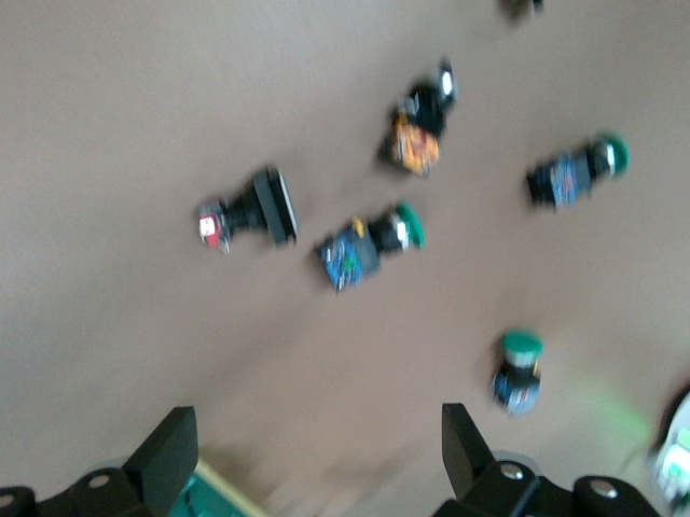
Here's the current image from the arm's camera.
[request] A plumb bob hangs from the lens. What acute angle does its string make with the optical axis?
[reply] 25°
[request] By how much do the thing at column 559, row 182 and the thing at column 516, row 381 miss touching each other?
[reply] 4.9 inches
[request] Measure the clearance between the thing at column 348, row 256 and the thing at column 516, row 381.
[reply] 5.9 inches
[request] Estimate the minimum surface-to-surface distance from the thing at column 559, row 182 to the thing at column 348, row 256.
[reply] 4.7 inches
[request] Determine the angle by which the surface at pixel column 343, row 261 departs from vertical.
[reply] 83°
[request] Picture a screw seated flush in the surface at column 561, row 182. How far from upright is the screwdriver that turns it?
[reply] 9°
